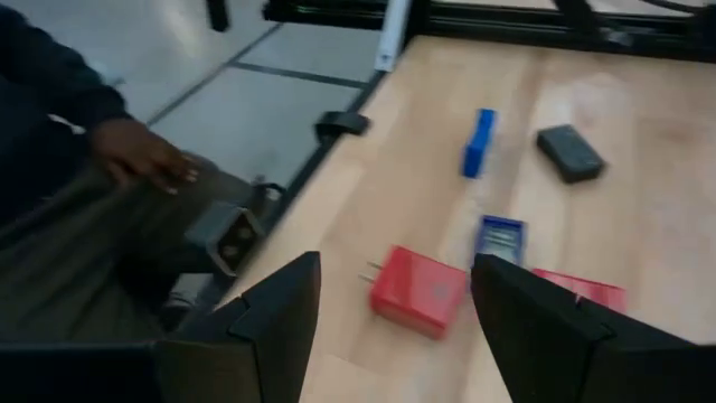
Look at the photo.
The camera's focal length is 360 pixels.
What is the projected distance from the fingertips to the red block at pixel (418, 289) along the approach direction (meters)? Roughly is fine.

0.11

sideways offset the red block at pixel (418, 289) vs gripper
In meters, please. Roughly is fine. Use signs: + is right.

+0.03

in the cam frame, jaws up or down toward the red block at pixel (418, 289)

down

